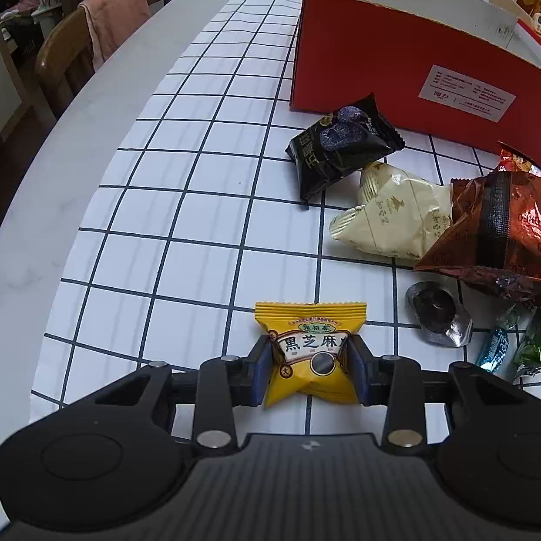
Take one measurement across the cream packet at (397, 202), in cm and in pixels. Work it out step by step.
Actual size ≈ 5.2 cm
Opposite edges: (379, 255), (408, 172)
Size in pixels = sqrt((408 - 379)^2 + (255 - 172)^2) = 88 px
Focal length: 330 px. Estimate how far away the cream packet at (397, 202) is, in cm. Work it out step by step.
Depth = focal length * actual size / size in pixels = 330 * 5.2 / 88 = 19.5 cm
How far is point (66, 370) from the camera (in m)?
0.146
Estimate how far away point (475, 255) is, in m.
0.147
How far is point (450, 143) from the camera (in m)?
0.269
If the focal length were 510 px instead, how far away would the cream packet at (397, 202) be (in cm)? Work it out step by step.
Depth = focal length * actual size / size in pixels = 510 * 5.2 / 88 = 30.1 cm
